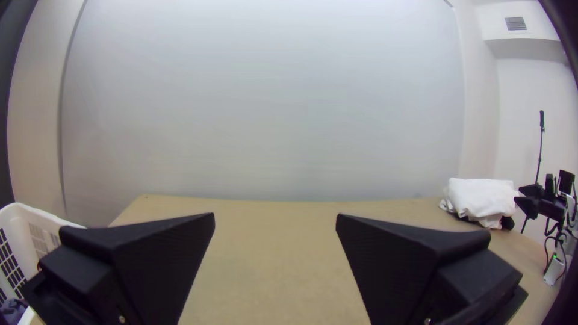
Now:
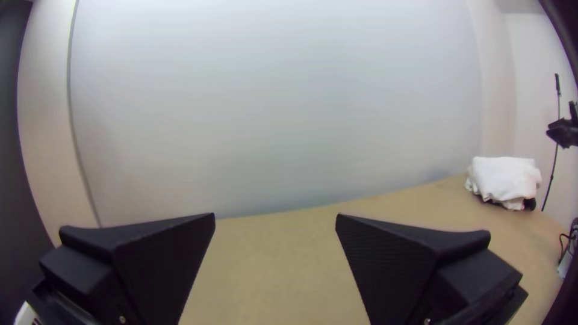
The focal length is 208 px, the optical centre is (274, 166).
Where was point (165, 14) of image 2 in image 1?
out of view
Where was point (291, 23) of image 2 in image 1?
[289, 13]
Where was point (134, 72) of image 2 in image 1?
[134, 26]
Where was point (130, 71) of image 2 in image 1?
[130, 25]
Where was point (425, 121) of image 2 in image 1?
[403, 132]
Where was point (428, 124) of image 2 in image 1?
[405, 135]
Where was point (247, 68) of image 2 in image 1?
[238, 42]
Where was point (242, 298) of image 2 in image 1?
hidden
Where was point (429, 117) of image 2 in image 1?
[407, 128]
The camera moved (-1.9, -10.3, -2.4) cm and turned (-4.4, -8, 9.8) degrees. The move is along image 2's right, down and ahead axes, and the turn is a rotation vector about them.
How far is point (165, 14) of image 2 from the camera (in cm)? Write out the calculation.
In image 1: out of view, so can't triangulate
Depth by eye ≈ 42.3 cm
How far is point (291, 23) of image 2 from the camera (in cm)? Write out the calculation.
In image 1: (289, 13)
Lens distortion: too large to triangulate
Depth by eye ≈ 48.2 cm
